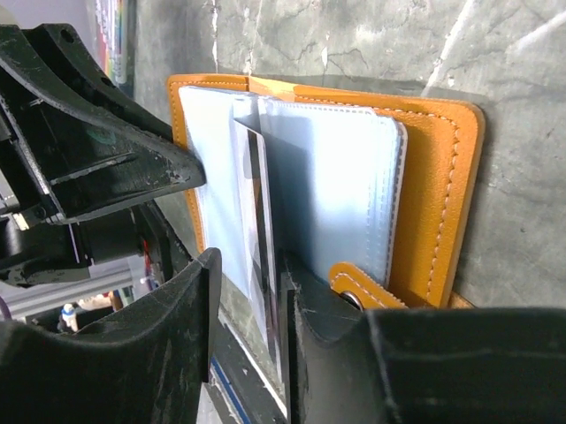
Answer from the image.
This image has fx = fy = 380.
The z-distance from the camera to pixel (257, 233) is 142 mm.
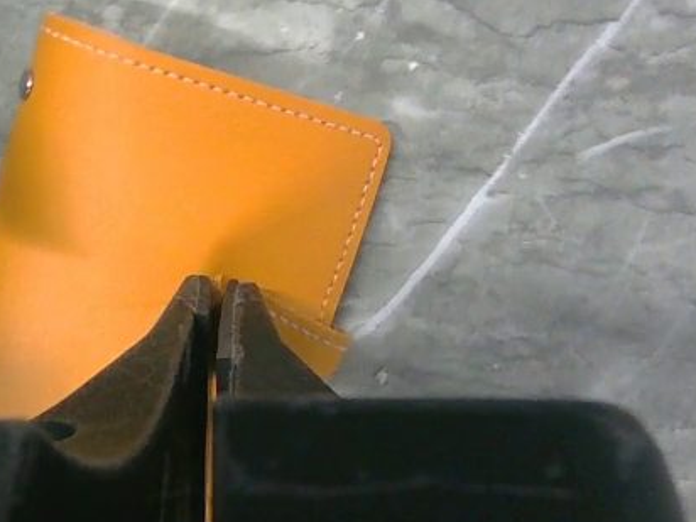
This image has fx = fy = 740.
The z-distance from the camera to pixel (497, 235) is 168 mm.
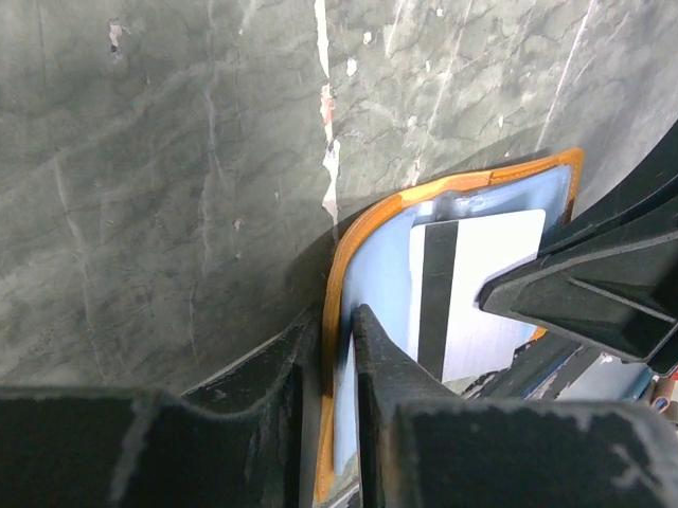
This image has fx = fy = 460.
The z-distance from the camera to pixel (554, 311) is 190 mm.
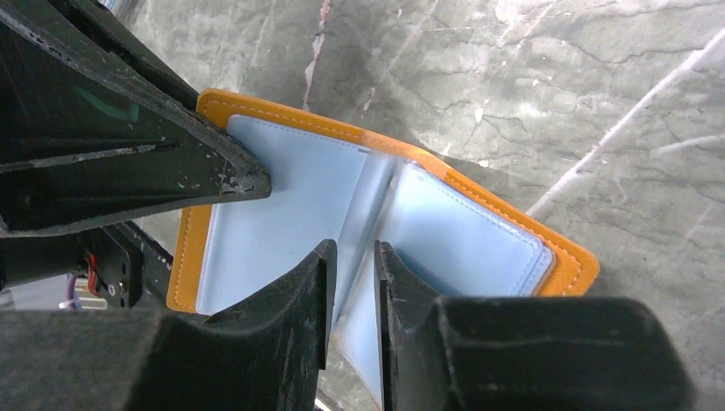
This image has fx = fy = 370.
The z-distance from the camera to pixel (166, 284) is 283 mm.
